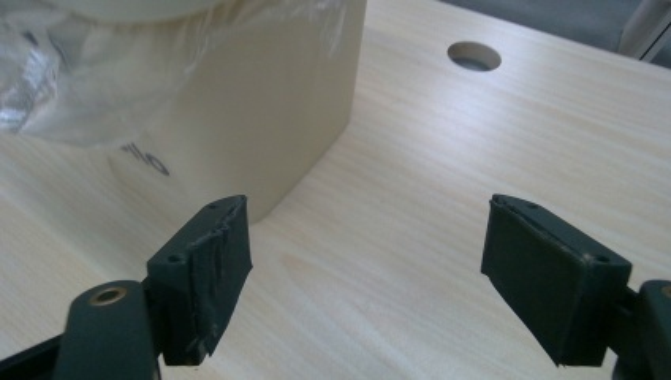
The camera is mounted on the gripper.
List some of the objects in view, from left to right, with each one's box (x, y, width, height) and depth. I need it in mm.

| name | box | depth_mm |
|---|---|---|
| clear plastic bag | [0, 0, 347, 146] | 121 |
| beige cardboard box | [90, 0, 276, 222] | 152 |

